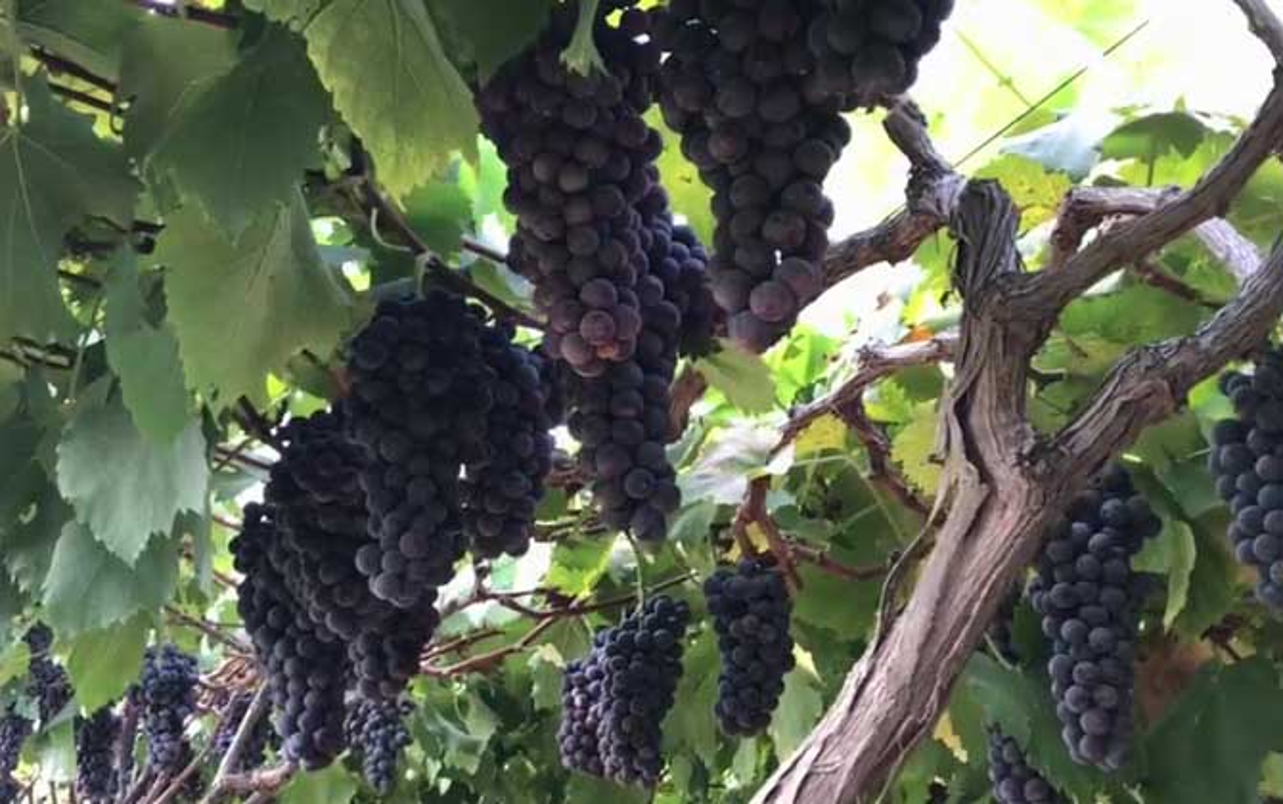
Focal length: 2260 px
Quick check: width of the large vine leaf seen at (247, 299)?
Around 0.12 meters.
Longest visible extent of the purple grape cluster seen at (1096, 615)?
Around 0.21 meters.
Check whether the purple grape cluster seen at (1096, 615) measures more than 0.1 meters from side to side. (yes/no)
No.
